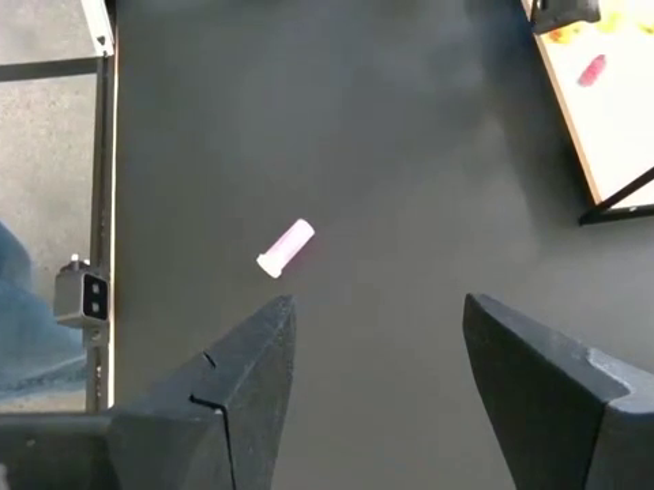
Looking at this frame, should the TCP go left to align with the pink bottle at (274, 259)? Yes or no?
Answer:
yes
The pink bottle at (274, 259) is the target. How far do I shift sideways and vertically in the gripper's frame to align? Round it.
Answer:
left by 3 inches; down by 5 inches
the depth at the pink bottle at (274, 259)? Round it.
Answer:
about 18 inches
